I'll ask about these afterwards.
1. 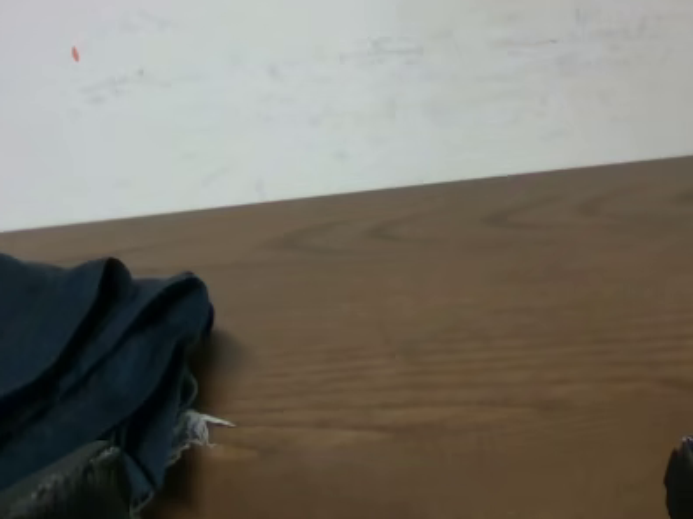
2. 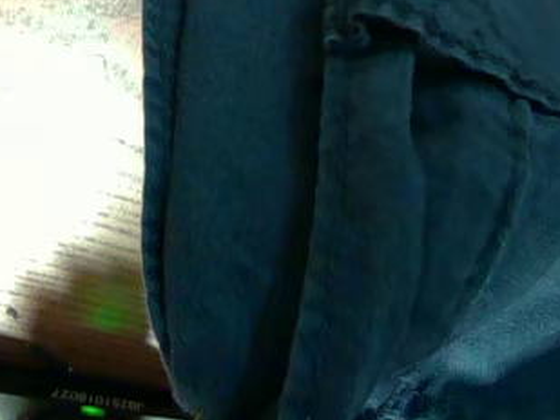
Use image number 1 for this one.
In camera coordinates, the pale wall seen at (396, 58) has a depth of 0.550 m.
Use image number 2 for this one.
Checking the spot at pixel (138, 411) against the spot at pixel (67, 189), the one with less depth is the spot at pixel (67, 189).
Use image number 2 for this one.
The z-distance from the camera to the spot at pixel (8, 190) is 0.263 m.
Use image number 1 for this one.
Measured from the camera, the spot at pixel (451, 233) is 0.511 m away.
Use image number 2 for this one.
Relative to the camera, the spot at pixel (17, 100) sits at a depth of 0.249 m.
